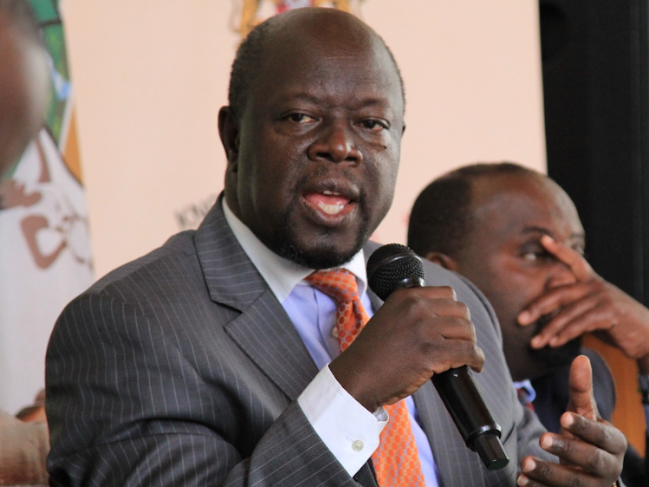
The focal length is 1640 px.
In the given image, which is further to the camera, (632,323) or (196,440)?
(632,323)

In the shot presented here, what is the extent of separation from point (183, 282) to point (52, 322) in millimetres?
1263

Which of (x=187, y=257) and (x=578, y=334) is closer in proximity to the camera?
(x=187, y=257)

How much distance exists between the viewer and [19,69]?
14.9 ft

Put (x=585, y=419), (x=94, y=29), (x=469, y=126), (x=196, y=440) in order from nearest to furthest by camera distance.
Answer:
(x=196, y=440)
(x=585, y=419)
(x=94, y=29)
(x=469, y=126)

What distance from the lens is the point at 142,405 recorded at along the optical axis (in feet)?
9.79

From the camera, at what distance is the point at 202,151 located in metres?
5.37

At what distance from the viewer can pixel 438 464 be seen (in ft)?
11.9

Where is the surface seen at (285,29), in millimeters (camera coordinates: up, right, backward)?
(485, -88, -3713)

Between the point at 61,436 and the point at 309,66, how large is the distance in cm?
98

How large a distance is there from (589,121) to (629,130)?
0.25m

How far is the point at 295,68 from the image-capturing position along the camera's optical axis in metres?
3.58

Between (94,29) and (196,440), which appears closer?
(196,440)

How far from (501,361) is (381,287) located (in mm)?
1242

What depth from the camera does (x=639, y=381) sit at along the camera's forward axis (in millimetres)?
5484

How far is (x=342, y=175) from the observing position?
3.46m

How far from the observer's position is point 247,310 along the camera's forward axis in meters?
3.47

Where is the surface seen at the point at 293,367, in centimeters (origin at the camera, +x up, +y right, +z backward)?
(-26, -6, -338)

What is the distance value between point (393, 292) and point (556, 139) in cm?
552

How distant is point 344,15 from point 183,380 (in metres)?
1.12

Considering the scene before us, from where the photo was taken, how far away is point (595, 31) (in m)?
8.05

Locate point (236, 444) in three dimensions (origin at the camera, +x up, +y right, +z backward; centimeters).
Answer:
(-39, -17, -321)

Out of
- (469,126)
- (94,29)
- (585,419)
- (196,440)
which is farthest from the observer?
(469,126)
